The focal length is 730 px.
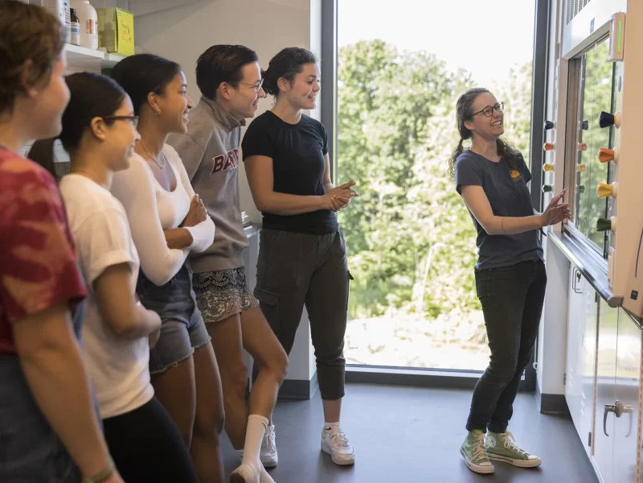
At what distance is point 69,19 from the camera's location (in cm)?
244

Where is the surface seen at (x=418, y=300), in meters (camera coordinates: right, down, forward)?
(0.47, 0.28, 3.49)

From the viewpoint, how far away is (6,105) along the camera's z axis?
910 millimetres

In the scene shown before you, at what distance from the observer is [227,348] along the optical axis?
6.76 feet

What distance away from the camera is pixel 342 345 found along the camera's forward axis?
2660 millimetres

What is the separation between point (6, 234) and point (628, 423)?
5.27 ft

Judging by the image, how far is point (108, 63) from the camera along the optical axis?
9.22 ft

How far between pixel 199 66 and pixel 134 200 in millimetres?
868

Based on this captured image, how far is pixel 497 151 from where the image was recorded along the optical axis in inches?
96.6

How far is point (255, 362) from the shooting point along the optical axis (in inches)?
89.1

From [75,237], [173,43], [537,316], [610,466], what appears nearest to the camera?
[75,237]

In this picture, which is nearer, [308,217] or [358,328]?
[308,217]

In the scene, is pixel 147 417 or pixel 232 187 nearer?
pixel 147 417

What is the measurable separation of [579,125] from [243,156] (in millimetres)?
1256

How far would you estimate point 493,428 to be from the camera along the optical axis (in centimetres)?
260

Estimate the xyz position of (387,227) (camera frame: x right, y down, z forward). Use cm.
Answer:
(31, -7, 346)

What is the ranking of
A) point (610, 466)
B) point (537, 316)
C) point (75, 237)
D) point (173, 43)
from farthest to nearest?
point (173, 43) → point (537, 316) → point (610, 466) → point (75, 237)

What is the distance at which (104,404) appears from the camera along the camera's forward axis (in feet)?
3.89

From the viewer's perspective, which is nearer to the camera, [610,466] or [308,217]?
[610,466]

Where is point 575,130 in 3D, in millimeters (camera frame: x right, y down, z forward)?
(974, -426, 2778)

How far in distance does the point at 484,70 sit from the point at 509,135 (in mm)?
312

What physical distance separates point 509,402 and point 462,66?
153cm

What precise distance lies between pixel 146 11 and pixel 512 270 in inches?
75.5
